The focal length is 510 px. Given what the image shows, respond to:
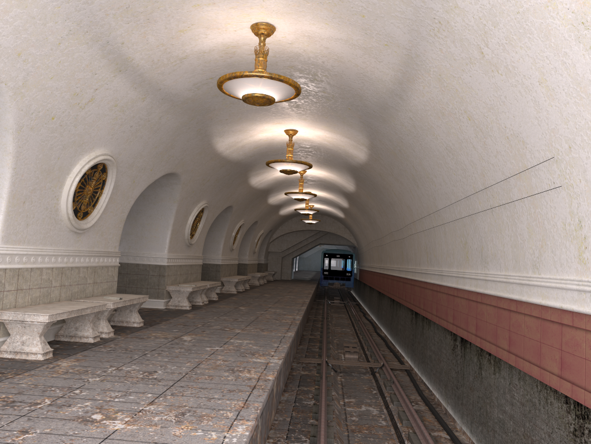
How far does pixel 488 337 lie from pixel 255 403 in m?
3.13

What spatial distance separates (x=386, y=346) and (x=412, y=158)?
7.38 metres

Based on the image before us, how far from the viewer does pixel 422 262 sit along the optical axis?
34.3 ft

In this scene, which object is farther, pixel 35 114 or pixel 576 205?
pixel 35 114

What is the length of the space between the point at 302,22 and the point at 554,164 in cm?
324

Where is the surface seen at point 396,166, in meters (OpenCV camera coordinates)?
(1.90, -1.04, 9.66)

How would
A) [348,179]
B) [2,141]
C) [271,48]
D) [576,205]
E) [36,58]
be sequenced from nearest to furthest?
1. [576,205]
2. [36,58]
3. [2,141]
4. [271,48]
5. [348,179]

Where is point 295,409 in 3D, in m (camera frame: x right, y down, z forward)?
(0.00, 2.86, 7.83)

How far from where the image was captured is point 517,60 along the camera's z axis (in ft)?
13.0

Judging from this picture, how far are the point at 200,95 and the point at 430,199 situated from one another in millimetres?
4122

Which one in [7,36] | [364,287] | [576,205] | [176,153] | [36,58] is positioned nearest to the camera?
[576,205]

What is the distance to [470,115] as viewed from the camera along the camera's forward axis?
5366 millimetres

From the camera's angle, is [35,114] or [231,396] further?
[35,114]

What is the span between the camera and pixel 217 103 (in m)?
8.53

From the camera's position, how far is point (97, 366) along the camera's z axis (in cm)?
545

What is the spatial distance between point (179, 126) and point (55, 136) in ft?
9.24

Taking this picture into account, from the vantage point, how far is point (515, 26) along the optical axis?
3730 mm

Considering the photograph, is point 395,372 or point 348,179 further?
point 348,179

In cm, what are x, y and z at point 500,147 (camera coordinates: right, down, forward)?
(203, -74, 508)

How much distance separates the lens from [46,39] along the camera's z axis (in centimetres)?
490

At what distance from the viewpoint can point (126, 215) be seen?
8952mm

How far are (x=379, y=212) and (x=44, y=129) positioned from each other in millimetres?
10685

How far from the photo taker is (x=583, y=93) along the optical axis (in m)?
3.43
